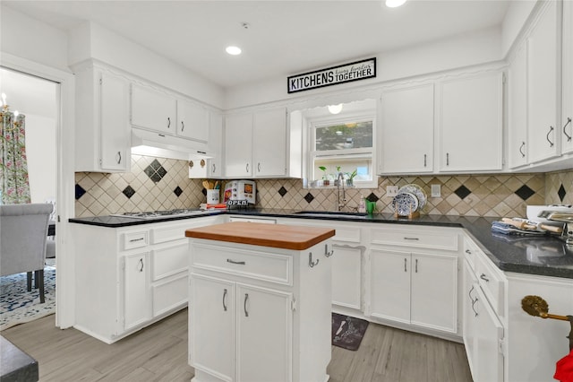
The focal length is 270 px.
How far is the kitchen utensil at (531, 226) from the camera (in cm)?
152.4
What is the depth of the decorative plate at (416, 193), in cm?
262.9
